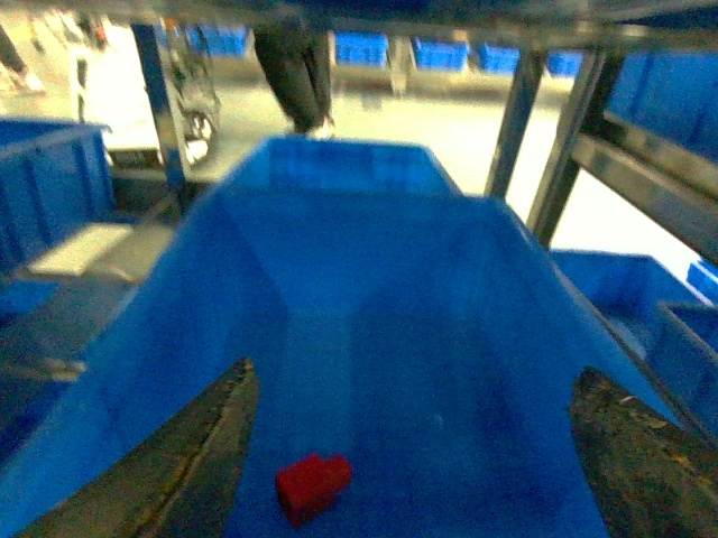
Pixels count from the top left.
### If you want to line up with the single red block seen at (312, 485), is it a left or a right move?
Pretty sure it's left.

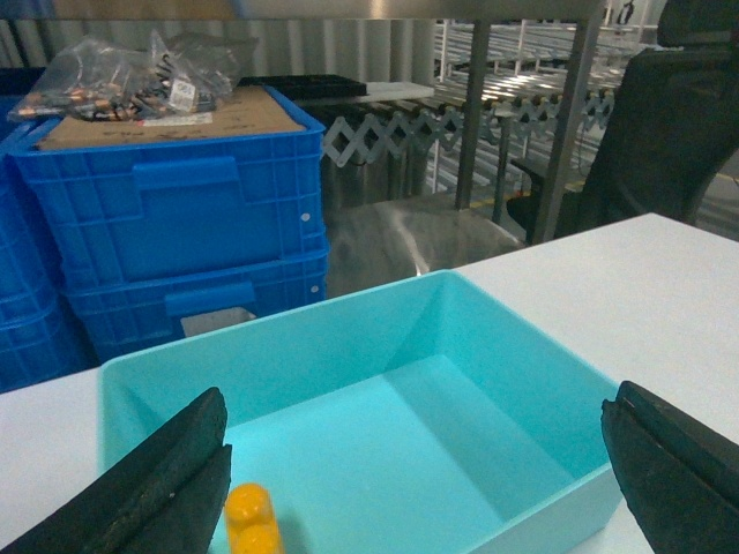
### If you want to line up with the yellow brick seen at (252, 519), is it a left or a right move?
Pretty sure it's left.

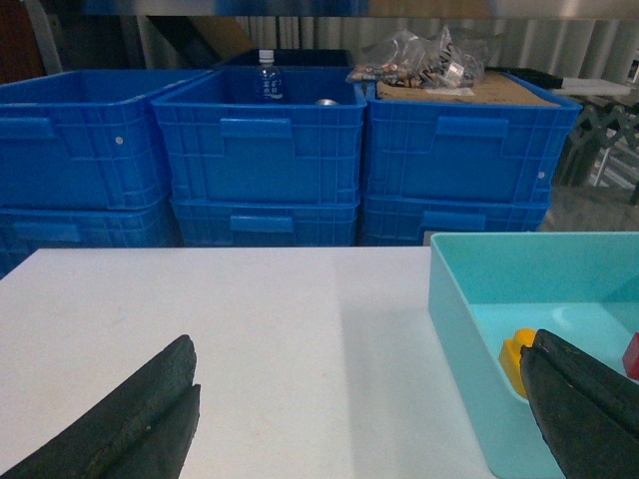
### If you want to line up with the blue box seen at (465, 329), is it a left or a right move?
Pretty sure it's right.

